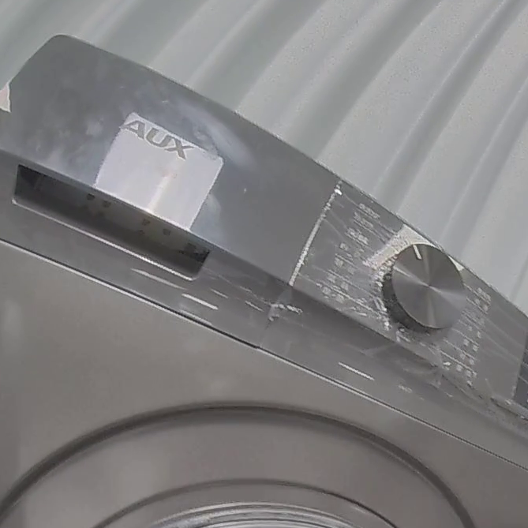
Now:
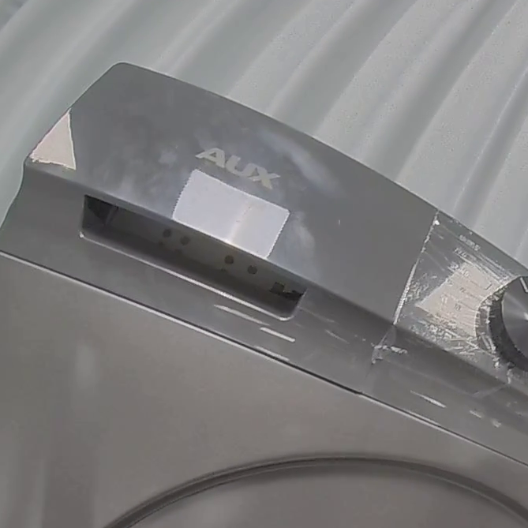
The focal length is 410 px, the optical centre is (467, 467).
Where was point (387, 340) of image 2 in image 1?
[283, 299]
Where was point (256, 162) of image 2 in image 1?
[173, 134]
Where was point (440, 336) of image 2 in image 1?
[333, 297]
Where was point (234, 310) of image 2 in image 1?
[149, 273]
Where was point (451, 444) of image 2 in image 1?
[344, 396]
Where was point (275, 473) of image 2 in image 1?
[181, 420]
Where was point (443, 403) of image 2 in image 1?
[337, 359]
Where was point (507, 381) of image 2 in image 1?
[396, 340]
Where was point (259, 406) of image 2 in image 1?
[167, 358]
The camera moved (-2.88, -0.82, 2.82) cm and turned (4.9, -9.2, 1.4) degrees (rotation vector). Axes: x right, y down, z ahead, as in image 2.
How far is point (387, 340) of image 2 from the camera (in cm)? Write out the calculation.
In image 1: (283, 299)
Lens distortion: too large to triangulate
Depth by eye ≈ 21.0 cm
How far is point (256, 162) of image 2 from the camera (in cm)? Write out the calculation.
In image 1: (173, 134)
Lens distortion: too large to triangulate
Depth by eye ≈ 16.5 cm
